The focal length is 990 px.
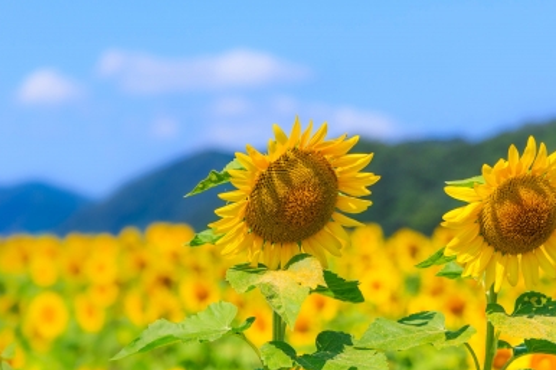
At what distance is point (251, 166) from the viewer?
2791mm

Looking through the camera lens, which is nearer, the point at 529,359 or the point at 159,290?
the point at 529,359

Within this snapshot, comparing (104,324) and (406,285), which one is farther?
(406,285)

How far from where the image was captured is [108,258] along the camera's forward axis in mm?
9289

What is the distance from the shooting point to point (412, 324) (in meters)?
2.83

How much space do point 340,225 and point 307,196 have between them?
22cm

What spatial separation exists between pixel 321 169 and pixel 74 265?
7033 millimetres

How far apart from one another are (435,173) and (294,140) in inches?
890

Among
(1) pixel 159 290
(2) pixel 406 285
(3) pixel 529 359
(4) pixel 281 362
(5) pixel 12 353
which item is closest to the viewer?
(4) pixel 281 362

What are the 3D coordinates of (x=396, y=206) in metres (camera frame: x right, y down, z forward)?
(2.66, 0.48, 22.49)

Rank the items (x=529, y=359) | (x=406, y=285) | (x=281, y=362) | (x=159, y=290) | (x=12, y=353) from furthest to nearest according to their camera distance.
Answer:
(x=406, y=285) > (x=159, y=290) > (x=529, y=359) > (x=12, y=353) > (x=281, y=362)

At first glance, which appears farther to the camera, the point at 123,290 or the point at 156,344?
the point at 123,290

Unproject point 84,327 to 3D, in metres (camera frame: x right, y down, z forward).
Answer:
(-1.57, 1.16, 7.97)

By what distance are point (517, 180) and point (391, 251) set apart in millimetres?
7703

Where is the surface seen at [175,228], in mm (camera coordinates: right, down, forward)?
(-1140, 479, 10951)

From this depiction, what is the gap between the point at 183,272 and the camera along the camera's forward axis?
895cm

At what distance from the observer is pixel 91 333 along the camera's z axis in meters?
8.11

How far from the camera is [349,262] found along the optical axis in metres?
9.77

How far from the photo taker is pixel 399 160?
2510cm

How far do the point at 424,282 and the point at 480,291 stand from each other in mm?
564

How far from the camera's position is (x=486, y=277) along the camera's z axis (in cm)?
291

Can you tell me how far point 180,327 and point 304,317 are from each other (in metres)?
3.90

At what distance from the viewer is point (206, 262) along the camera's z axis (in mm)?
9372
